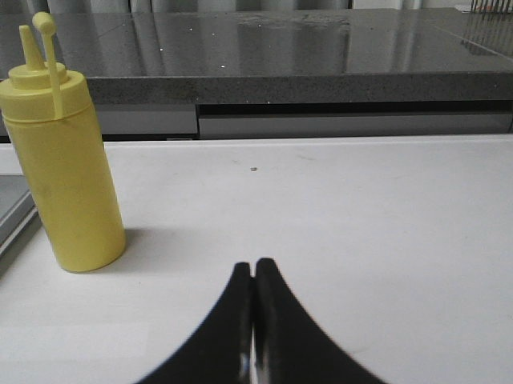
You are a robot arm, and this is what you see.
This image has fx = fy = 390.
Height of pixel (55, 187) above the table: 0.091 meters
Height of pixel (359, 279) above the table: 0.000 meters
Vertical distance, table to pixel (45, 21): 0.213 meters
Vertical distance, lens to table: 0.247 meters
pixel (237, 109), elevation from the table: 0.041 meters
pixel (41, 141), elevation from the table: 0.130 meters
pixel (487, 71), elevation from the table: 0.094 meters
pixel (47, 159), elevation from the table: 0.115 meters
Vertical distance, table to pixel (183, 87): 0.083 meters
